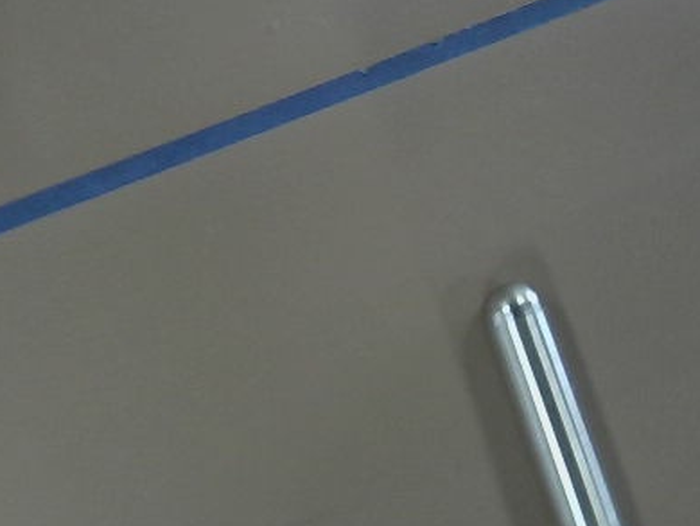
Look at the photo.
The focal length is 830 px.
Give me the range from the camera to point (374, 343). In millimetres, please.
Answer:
303 mm
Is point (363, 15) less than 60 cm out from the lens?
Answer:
Yep
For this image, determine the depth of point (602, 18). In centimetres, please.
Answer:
32.0 cm
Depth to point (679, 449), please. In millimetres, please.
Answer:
324 mm
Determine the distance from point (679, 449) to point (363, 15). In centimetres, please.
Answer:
20.2 cm
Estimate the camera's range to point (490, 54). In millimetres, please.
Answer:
312 mm
